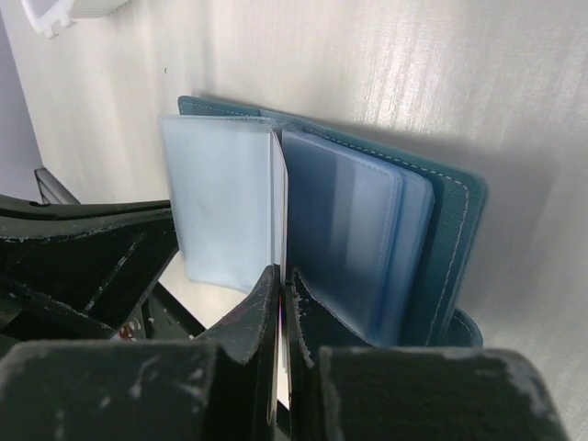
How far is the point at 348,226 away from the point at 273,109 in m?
0.062

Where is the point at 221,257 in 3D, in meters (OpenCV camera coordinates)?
(-0.038, 0.018, 0.191)

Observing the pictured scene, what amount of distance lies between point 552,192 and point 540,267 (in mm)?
21

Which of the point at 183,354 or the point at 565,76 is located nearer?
the point at 183,354

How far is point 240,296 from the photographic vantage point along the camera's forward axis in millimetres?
222

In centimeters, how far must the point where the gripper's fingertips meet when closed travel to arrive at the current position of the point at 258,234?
3.1

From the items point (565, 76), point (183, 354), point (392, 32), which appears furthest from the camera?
point (392, 32)

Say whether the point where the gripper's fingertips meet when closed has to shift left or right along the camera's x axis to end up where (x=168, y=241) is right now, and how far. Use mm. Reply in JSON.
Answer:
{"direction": "left", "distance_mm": 67}

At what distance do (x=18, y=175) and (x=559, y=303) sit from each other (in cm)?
72.0

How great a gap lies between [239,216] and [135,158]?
0.473 ft

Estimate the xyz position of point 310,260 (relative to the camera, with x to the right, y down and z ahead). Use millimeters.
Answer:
(6, 15, 144)

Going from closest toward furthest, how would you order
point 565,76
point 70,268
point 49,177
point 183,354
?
point 183,354
point 565,76
point 70,268
point 49,177

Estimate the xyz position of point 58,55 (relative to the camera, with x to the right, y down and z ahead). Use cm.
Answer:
(-22.1, -15.8, 33.4)

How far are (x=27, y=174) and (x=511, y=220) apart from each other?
708mm

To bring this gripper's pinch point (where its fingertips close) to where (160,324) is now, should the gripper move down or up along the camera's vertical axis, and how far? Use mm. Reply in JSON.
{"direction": "down", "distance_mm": 77}

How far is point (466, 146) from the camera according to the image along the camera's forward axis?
100 millimetres

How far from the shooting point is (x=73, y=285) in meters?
0.174

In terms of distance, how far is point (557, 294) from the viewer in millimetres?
94

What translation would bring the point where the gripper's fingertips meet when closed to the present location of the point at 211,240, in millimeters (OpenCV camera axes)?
(-39, -11, 39)

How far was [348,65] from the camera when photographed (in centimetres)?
11.9

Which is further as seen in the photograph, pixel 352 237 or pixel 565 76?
pixel 352 237

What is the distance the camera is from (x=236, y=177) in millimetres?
164

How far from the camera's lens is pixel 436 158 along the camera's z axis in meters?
0.106

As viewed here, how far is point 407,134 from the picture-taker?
11.1cm

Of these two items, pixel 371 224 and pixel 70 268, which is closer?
pixel 371 224

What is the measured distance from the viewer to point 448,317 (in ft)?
0.359

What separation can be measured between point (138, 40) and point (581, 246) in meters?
0.240
